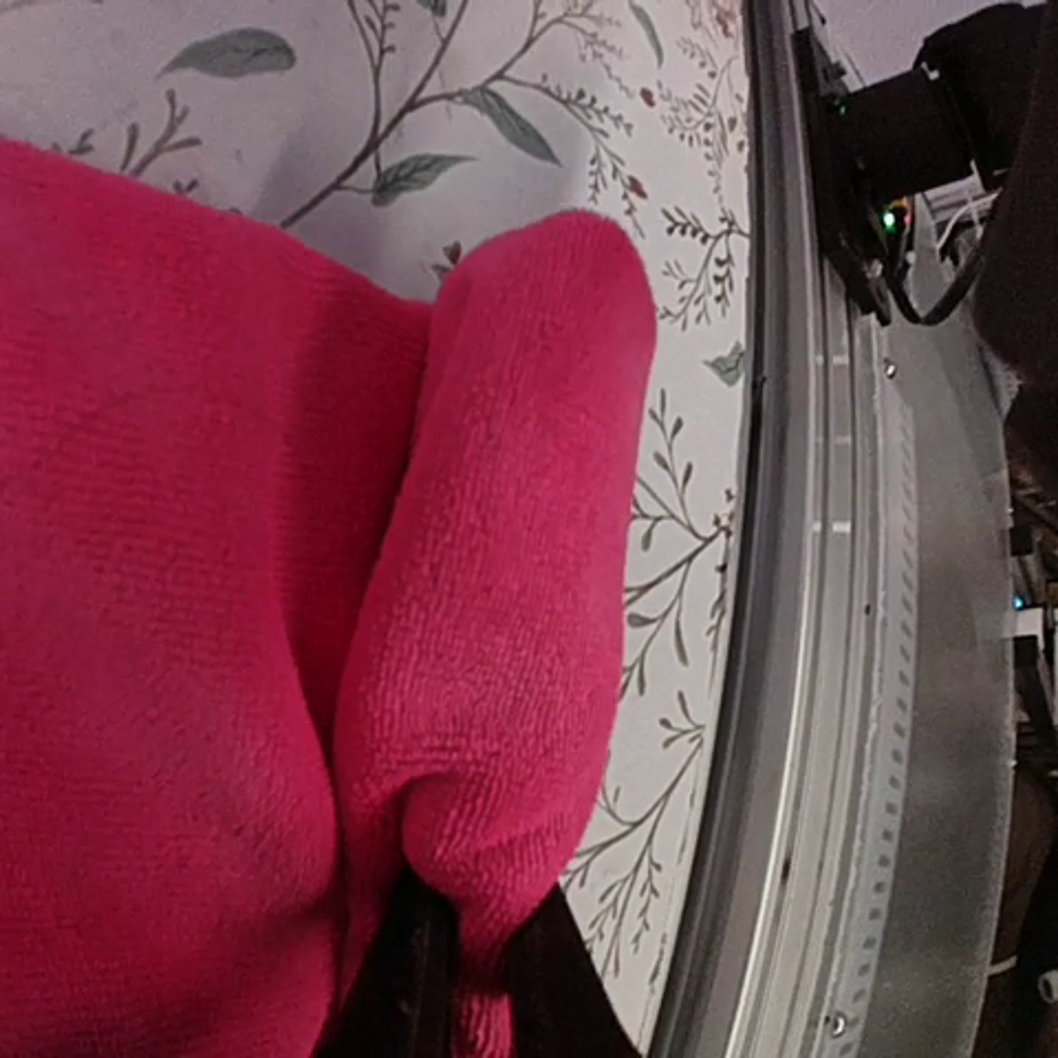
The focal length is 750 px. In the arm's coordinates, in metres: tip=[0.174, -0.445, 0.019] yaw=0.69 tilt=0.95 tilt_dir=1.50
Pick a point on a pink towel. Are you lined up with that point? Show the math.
Pink towel: pixel (199, 556)
Going straight down, the gripper lands at: (459, 893)
Error right in the picture: about -0.039 m
Error up in the picture: about 0.044 m
Picture right, in the arm's axes = (cos(yaw), sin(yaw)) = (cos(0.69), sin(0.69)) = (0.771, 0.637)
Picture up, in the arm's axes = (-sin(yaw), cos(yaw)) = (-0.637, 0.771)
Move = error right * picture right + error up * picture up = -0.039 * (0.771, 0.637) + 0.044 * (-0.637, 0.771) = (-0.058, 0.009) m
Goal = tip + move = (0.174, -0.445) + (-0.058, 0.009) = (0.116, -0.436) m
Length of the move = sqrt((-0.058)^2 + 0.009^2) = 0.059 m
Lined up (within 0.02 m)? 0.059 >= 0.02, so no
